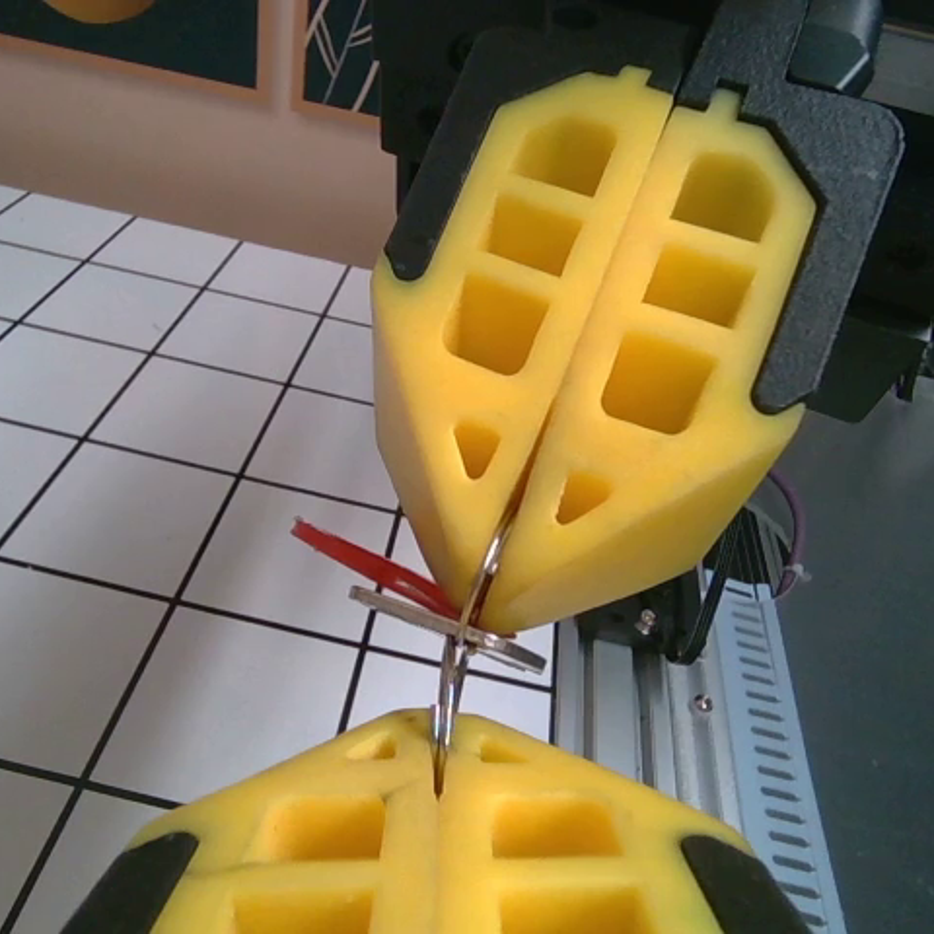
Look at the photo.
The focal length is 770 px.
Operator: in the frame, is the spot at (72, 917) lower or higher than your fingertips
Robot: lower
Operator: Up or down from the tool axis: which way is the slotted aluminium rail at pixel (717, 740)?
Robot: down
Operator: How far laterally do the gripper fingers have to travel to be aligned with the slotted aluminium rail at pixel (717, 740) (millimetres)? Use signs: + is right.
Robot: 147
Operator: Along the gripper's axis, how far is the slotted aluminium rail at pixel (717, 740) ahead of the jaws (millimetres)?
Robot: 217
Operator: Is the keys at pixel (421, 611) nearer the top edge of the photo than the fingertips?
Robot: yes
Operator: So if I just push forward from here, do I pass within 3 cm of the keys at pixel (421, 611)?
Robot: yes
